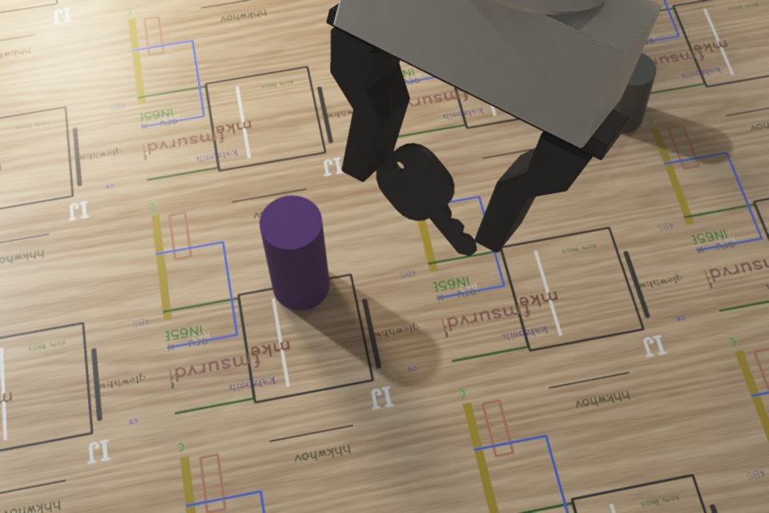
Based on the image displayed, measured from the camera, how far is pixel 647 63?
0.790m

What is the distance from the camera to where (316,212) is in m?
0.709

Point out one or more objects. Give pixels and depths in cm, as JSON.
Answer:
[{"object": "cylinder", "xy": [295, 252], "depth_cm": 70.0}]

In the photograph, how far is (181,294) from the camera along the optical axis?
77.2 centimetres

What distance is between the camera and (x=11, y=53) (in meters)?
0.872

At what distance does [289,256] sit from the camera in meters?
0.703

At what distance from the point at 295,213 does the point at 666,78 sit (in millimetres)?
306

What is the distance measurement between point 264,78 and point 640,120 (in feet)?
0.869

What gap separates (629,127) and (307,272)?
0.255 m

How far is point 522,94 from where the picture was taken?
1.178ft

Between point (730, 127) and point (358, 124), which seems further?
point (730, 127)

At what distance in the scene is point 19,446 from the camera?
72.3 cm

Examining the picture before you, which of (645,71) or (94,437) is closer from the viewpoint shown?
(94,437)

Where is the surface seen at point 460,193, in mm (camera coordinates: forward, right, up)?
(806, 51, 42)

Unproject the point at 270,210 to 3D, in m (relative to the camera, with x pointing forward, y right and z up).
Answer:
(0.710, -0.067, 0.027)

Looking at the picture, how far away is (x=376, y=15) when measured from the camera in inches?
14.53

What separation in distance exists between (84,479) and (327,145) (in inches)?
10.85
